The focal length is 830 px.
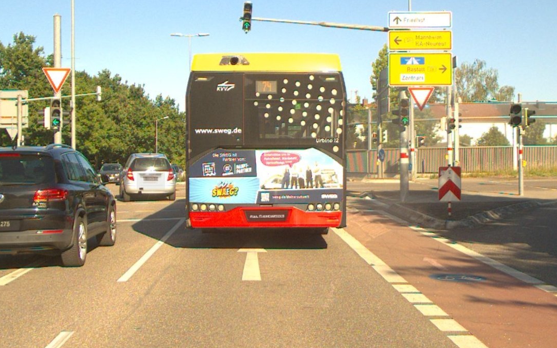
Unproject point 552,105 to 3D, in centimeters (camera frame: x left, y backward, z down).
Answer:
(-2009, -6074, -476)

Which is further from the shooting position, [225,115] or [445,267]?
[225,115]

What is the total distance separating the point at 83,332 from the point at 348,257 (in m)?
6.03

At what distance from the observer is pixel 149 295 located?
357 inches

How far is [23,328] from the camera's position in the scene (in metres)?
7.60

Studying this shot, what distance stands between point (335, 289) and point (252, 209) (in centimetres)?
339

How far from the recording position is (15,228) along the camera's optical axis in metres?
10.6

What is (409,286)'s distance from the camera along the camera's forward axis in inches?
387

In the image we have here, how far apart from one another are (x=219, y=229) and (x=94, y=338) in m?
6.27

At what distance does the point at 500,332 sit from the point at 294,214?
224 inches

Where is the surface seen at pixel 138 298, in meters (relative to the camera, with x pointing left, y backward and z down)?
(1.48, -8.89, 1.26)

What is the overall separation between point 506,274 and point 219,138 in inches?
181

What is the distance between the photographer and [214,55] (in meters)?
12.8

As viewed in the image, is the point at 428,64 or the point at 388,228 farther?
the point at 428,64

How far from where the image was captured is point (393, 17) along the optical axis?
85.4 ft

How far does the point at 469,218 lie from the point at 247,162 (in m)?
7.61

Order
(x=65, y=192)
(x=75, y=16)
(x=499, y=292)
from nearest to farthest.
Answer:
(x=499, y=292), (x=65, y=192), (x=75, y=16)

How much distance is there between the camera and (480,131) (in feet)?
200

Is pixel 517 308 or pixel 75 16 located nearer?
pixel 517 308

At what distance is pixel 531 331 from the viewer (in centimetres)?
743

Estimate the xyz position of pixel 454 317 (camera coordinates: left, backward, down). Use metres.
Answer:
(-1.67, -7.96, 1.30)

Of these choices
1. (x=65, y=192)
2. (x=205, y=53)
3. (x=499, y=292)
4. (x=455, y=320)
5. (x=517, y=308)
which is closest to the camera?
(x=455, y=320)

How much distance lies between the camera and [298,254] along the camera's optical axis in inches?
513
